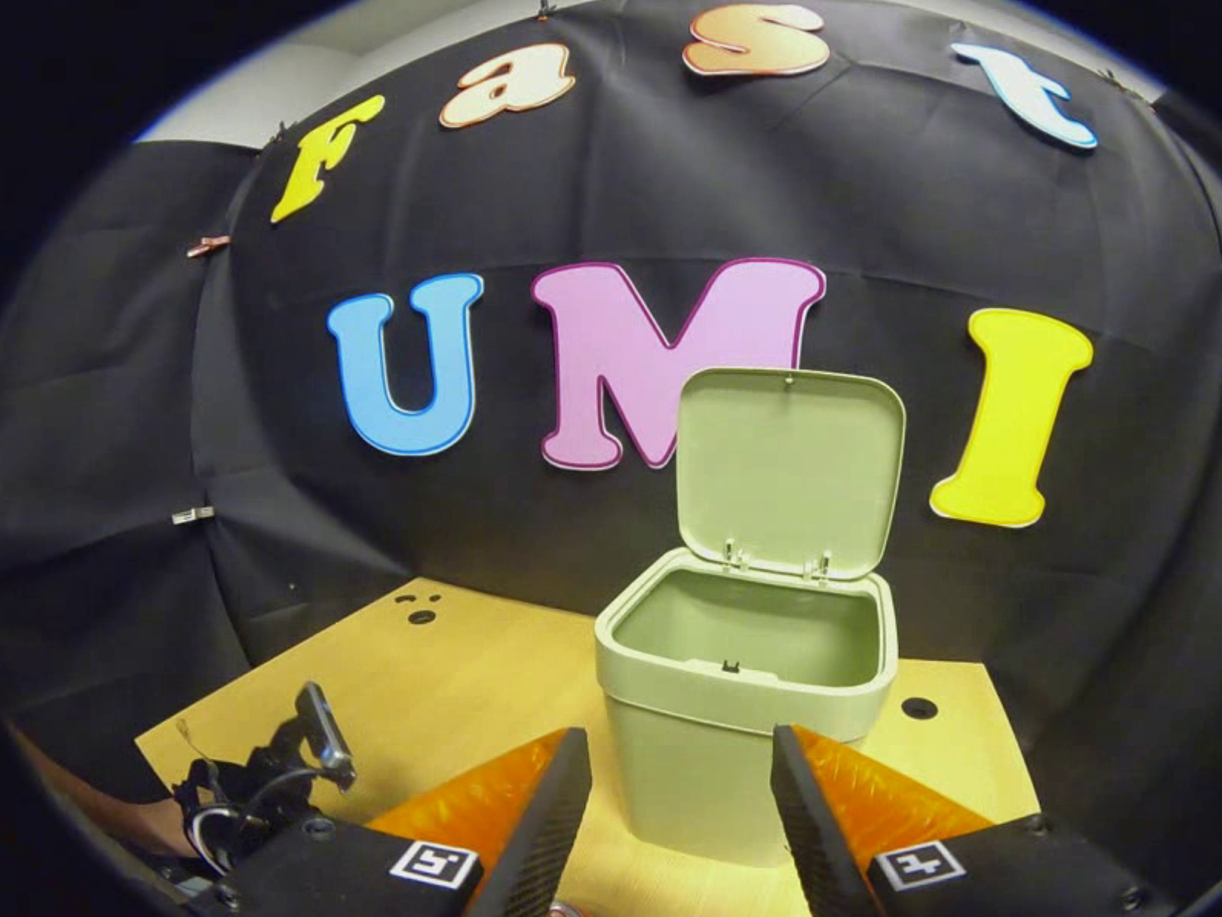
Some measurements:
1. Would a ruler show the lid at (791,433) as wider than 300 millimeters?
No.
